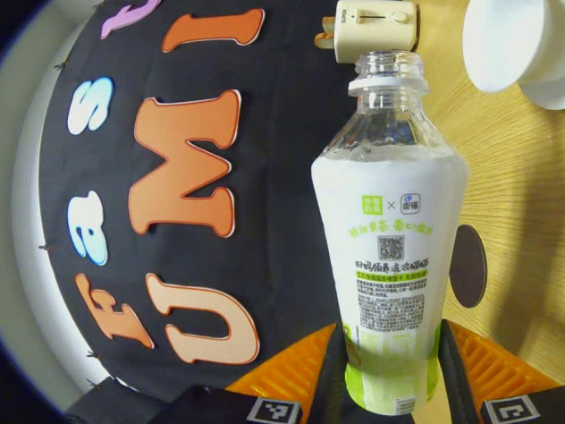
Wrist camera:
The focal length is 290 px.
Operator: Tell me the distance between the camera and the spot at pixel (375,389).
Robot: 12.0 centimetres from the camera.
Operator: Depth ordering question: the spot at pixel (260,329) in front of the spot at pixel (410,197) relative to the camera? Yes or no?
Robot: no
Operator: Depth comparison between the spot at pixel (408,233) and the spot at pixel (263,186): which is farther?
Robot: The spot at pixel (263,186) sits farther back.
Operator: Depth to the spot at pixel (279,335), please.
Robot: 63.3 centimetres from the camera.
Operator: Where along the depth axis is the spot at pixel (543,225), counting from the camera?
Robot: 12.8 centimetres.
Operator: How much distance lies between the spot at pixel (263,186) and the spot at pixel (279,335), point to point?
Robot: ~39.3 centimetres
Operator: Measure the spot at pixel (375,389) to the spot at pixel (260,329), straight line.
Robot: It's about 57.2 centimetres.
